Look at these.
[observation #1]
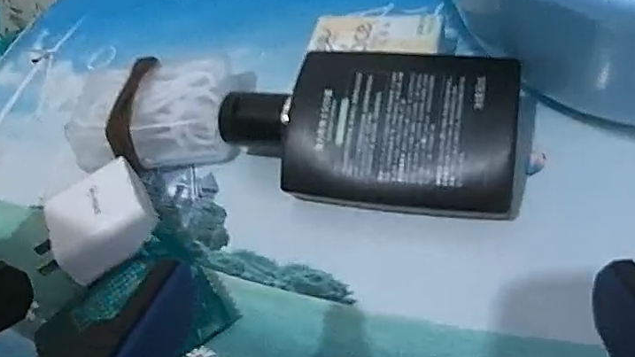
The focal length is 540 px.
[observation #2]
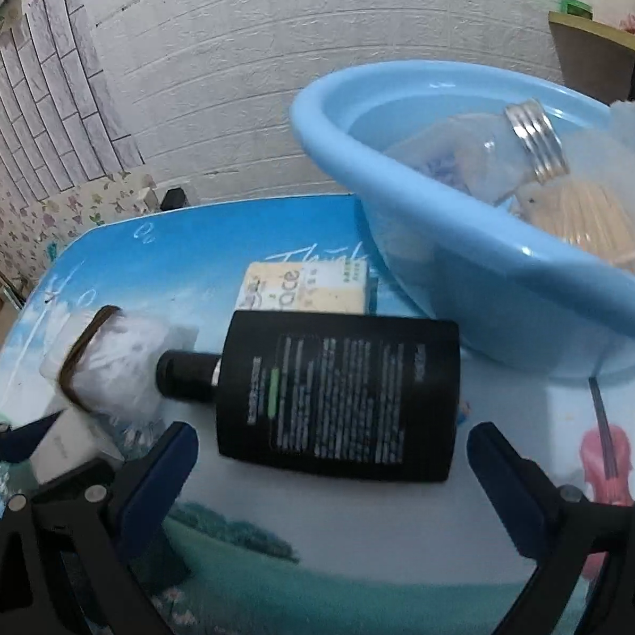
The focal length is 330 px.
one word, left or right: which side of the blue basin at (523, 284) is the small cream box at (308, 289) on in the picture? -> Left
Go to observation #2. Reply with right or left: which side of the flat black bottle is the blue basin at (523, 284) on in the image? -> Right
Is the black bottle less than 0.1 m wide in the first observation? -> Yep
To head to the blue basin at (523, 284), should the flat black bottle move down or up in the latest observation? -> Up
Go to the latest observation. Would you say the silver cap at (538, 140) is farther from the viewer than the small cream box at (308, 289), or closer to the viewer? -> Closer
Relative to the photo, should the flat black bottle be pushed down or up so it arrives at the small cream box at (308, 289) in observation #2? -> Up
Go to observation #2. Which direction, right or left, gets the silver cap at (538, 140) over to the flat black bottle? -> Left
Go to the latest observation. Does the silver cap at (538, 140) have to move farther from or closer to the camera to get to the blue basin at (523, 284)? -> Closer
